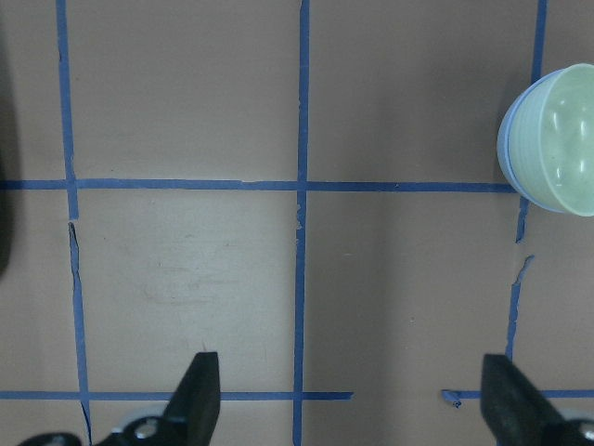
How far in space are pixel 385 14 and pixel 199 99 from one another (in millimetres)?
207

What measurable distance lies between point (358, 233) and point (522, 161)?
17.2cm

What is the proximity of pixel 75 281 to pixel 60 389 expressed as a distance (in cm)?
13.1

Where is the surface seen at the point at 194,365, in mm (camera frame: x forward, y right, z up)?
(137, -33, -45)

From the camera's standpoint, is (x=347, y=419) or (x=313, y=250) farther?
(x=347, y=419)

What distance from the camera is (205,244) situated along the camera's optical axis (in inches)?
18.30

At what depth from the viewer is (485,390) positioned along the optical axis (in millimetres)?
141

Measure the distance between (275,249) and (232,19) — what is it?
238 millimetres

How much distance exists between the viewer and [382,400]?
49.8 centimetres

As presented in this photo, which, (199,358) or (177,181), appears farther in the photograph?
(177,181)

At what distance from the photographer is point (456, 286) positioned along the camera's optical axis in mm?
478

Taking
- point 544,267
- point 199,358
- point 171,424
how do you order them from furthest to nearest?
point 544,267, point 199,358, point 171,424

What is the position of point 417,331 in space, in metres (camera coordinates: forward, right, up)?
(0.486, 0.133, -0.120)

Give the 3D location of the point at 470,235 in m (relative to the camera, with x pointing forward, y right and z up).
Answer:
(0.470, 0.186, -0.012)

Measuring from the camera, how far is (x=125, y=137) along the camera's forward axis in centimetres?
44.6

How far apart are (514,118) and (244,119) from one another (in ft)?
0.851

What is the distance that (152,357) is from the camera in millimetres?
484

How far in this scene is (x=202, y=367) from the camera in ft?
0.447

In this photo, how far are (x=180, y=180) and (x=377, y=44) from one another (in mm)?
246

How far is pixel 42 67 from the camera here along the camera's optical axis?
0.434 m

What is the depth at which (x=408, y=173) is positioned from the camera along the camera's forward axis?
1.501 ft

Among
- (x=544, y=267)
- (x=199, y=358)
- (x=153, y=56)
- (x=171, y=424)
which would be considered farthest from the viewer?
(x=544, y=267)

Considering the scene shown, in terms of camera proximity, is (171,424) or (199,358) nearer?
(171,424)
